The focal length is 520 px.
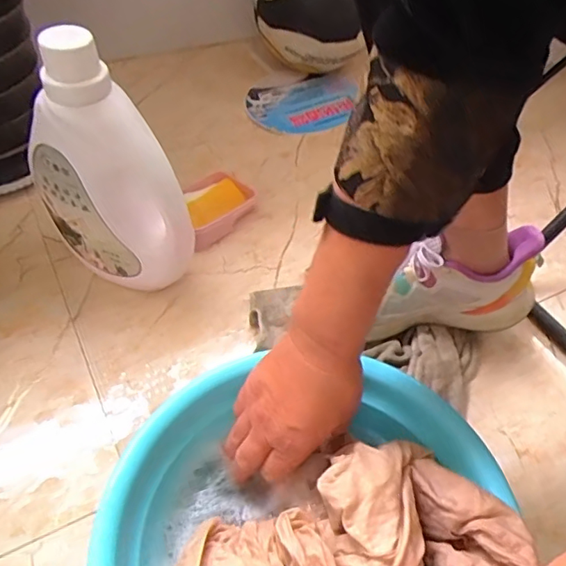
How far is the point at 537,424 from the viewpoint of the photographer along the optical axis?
1.799 feet

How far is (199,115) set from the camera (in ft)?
2.982

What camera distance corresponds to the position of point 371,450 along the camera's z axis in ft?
1.222

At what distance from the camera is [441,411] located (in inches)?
16.58

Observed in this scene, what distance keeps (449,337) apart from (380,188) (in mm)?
340

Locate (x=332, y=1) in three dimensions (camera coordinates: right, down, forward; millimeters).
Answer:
(86, -480, 904)

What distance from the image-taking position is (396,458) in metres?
0.368

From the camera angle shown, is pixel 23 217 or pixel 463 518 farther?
pixel 23 217

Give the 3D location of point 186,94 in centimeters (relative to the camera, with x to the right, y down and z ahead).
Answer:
(-17.2, -33.9, 95.9)

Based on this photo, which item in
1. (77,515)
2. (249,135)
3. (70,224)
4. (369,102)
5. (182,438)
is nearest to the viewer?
(369,102)

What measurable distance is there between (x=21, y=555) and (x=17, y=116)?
52.6 centimetres

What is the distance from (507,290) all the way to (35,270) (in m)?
0.567

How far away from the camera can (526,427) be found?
54.6 cm

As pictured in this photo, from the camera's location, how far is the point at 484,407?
558 millimetres

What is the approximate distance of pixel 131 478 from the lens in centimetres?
38.7

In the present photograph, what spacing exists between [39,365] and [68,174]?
21.1 centimetres

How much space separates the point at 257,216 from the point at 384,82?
0.479 metres

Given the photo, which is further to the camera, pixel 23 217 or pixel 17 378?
pixel 23 217

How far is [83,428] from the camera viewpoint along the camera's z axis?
53.8cm

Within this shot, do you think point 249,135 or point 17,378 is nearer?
point 17,378

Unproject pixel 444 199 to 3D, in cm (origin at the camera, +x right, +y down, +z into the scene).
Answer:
(9.7, -5.0, 31.0)

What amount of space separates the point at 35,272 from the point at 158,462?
371mm

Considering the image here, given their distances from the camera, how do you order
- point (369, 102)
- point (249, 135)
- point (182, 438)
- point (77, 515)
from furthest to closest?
point (249, 135), point (77, 515), point (182, 438), point (369, 102)
